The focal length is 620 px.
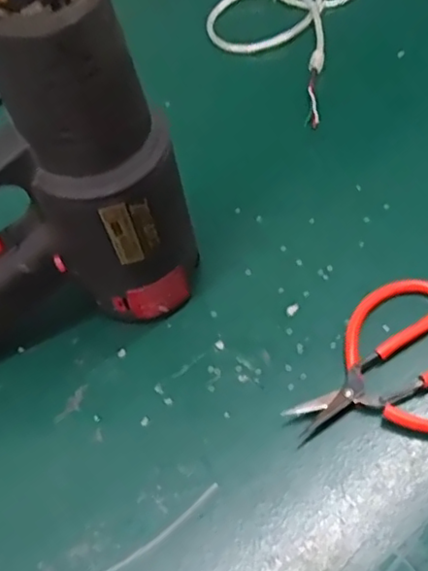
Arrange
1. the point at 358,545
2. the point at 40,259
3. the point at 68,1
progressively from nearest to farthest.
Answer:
the point at 68,1 → the point at 358,545 → the point at 40,259

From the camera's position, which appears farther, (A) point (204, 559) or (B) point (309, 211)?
(B) point (309, 211)

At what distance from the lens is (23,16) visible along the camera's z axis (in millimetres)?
233

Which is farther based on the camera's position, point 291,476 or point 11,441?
point 11,441

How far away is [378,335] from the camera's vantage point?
13.56 inches

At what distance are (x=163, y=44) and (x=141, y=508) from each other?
1.205 ft

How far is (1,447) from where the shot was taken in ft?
1.09

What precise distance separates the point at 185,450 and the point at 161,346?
0.215 feet

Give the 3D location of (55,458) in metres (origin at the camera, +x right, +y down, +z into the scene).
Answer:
(-0.082, 0.091, 0.327)

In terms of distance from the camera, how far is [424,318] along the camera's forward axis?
1.127 feet

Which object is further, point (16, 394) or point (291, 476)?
point (16, 394)

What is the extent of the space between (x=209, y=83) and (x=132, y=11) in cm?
11.9

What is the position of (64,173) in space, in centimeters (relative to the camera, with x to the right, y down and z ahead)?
(-6.6, -4.9, 28.6)

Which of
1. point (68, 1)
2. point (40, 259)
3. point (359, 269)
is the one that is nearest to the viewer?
point (68, 1)

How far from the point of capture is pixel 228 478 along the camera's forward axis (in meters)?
0.31

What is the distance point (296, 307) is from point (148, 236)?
0.328 ft

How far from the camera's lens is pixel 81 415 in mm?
341

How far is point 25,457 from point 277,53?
13.62 inches

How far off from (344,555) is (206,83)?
352 millimetres

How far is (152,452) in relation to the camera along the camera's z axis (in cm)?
32.3

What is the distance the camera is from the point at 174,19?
1.750 ft

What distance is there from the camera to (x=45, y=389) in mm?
352

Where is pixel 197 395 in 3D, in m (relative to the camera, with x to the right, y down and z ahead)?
(-0.009, 0.060, 0.339)
